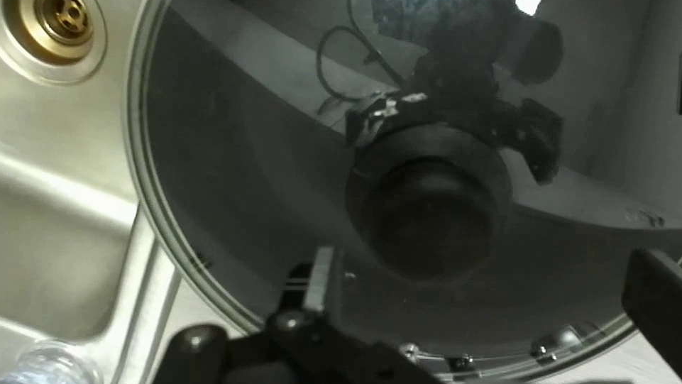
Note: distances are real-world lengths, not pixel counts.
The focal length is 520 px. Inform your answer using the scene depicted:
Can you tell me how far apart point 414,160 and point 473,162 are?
0.019 m

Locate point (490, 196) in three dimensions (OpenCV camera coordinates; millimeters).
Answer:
(47, 1, 162)

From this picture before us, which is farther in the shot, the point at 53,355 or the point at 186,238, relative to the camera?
the point at 53,355

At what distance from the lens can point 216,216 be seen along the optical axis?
239 millimetres

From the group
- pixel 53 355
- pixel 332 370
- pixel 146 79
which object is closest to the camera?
pixel 332 370

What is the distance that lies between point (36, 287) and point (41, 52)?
18.9 cm

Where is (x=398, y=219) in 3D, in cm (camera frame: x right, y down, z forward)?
(1.8, 0.9, 16.3)

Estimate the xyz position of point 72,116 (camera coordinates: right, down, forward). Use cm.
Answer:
(-21.7, -6.1, 44.5)

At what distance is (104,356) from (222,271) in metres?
0.256

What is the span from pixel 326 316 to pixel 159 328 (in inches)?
13.18

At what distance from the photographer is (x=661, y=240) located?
8.79 inches

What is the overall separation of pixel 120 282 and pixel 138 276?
0.022m

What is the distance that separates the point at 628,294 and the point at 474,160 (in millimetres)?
63

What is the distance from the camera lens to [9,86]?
445 millimetres

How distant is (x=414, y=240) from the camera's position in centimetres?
16.5

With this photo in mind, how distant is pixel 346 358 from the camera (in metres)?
0.097

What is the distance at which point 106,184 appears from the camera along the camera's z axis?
454 millimetres

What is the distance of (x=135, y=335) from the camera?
1.388 feet

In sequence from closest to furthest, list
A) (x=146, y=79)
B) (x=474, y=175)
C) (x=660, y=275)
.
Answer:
(x=660, y=275)
(x=474, y=175)
(x=146, y=79)

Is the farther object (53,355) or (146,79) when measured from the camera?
(53,355)

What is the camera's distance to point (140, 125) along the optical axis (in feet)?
0.670

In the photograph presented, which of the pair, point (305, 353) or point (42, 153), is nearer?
point (305, 353)

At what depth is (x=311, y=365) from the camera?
101mm
